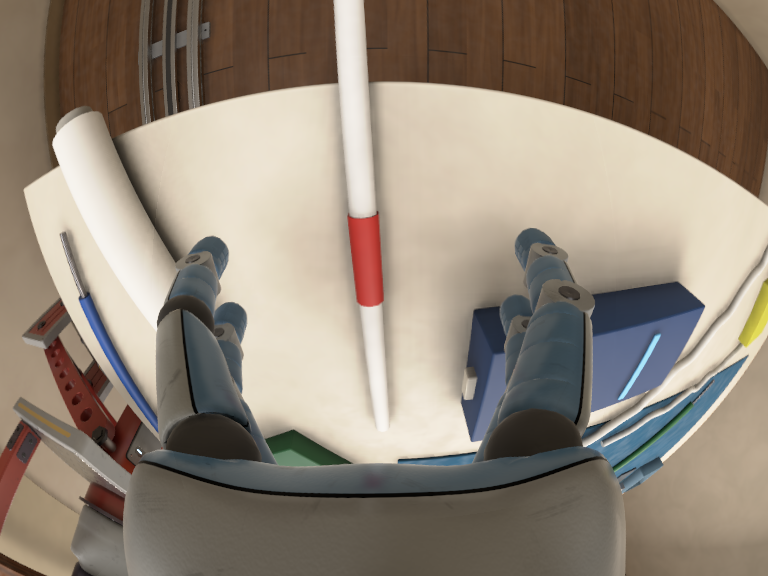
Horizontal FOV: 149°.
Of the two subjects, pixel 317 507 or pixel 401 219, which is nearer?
pixel 317 507

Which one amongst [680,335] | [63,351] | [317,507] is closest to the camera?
[317,507]

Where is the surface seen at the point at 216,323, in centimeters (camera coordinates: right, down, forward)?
(-7.9, 1.7, 12.3)

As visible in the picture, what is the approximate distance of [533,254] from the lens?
4.06 inches

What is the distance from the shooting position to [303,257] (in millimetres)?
191

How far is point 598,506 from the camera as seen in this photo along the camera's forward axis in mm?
23

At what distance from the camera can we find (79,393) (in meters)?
0.322

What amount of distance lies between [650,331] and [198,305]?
0.993 feet

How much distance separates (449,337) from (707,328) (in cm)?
47.1

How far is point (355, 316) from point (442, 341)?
7.4cm

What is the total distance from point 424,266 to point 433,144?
0.264 ft

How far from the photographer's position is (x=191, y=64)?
59.8 cm

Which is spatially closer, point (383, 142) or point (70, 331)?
point (383, 142)

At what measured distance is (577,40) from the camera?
600mm

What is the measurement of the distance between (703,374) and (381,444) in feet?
2.290

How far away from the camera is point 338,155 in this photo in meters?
0.157

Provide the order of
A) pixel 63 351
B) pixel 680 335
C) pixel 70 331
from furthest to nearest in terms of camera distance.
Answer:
1. pixel 70 331
2. pixel 63 351
3. pixel 680 335

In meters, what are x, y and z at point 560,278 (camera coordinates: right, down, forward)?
(0.056, -0.003, 0.083)

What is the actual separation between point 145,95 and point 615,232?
1.245 meters

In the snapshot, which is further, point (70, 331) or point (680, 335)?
point (70, 331)

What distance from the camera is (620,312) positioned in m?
0.189

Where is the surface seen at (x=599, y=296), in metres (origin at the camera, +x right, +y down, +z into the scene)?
(0.188, 0.007, 0.211)

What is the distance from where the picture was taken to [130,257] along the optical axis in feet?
0.463
